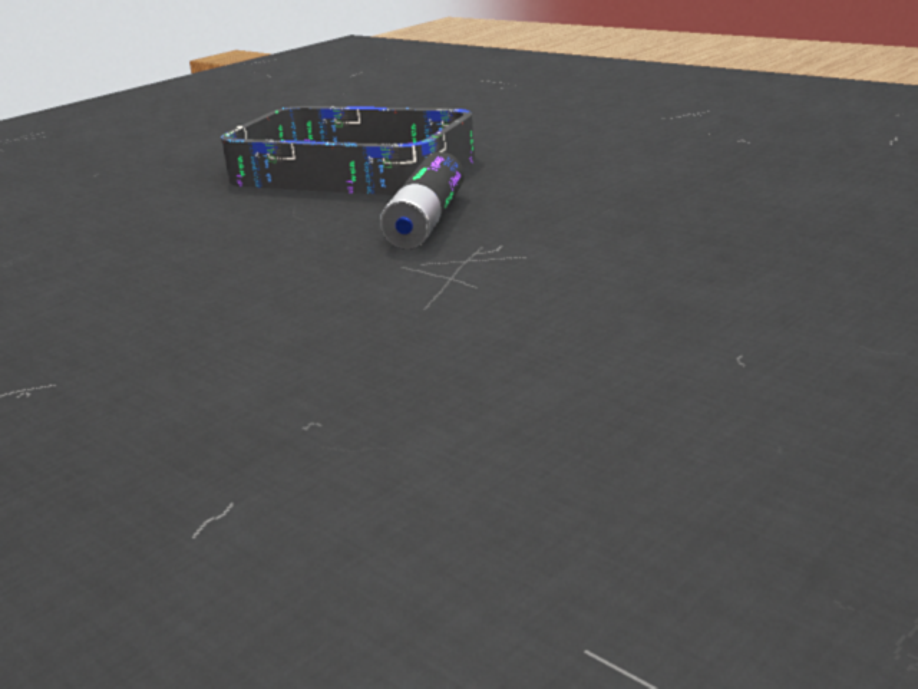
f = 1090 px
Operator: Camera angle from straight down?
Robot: 65 deg
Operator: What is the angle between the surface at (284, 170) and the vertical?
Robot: 0 deg
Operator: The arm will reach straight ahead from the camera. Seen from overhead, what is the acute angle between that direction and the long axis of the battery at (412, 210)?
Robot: 14 deg
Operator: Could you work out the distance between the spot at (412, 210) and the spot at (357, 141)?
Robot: 16 cm
